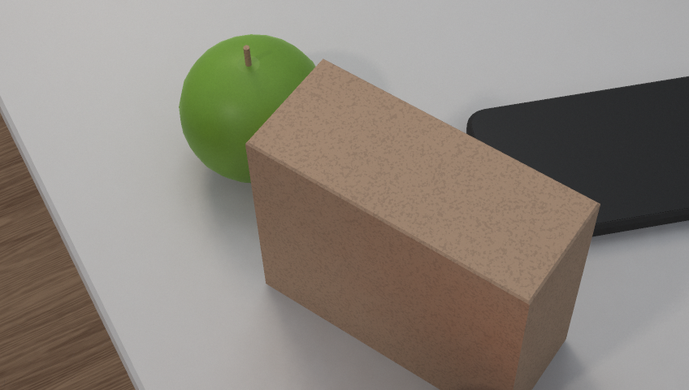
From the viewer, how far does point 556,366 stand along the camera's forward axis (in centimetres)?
49.4

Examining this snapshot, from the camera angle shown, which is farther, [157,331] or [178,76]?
[178,76]

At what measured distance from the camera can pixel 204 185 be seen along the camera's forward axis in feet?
1.791

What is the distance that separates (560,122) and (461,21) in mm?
77

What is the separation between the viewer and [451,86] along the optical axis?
573 millimetres

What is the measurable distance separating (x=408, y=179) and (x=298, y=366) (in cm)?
10.7

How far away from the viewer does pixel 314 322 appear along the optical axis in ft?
1.664

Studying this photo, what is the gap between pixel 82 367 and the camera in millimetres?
1549

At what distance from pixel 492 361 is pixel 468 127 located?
0.138m

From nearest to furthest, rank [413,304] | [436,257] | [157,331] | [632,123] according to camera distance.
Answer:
[436,257]
[413,304]
[157,331]
[632,123]

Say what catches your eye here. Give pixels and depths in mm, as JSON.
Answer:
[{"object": "box", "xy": [416, 235], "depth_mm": 415}]

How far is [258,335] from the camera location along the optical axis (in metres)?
0.504

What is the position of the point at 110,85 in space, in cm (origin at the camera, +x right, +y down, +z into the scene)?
(-10.6, -5.0, 57.8)

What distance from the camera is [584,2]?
60.0cm

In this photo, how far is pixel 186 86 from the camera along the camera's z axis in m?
0.519

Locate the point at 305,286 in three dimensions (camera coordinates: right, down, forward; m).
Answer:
(-0.015, 0.036, 0.495)

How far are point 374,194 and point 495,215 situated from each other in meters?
0.040

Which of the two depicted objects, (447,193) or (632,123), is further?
(632,123)
